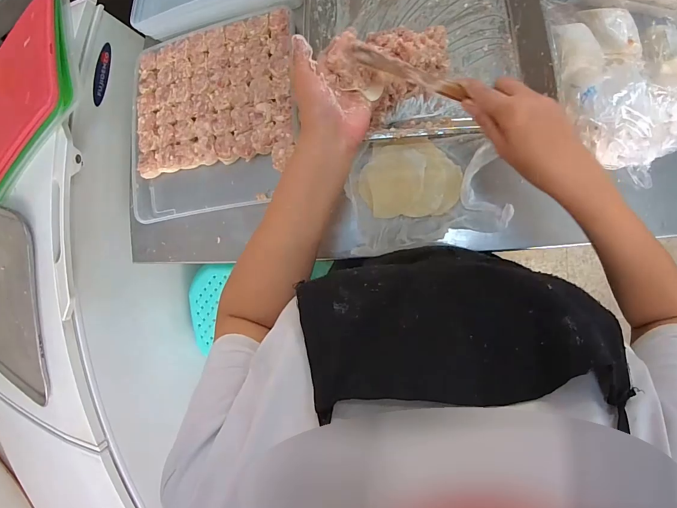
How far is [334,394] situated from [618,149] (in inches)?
19.06

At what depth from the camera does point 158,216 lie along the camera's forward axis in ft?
1.871

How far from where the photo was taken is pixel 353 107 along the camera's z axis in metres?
0.357

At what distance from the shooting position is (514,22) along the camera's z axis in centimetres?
42.4

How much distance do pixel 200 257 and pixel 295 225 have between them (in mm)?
300

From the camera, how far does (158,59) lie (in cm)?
50.8

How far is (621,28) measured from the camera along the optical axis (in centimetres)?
33.1

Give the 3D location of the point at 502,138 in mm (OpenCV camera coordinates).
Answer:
(136, -97, 278)

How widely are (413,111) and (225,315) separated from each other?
361 millimetres

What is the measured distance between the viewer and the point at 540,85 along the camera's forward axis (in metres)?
0.399

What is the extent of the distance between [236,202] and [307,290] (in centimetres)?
31.4

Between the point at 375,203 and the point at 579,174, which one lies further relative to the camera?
the point at 375,203

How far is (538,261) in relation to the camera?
3.940ft

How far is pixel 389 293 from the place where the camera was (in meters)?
0.266

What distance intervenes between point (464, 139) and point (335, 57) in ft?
0.736

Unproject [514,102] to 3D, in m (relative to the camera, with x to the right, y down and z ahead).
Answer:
(0.139, -0.123, 0.256)

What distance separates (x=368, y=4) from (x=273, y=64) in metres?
0.174

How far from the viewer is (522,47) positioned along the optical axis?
0.416 metres

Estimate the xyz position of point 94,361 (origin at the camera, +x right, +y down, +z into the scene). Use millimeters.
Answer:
(-498, 218, 598)
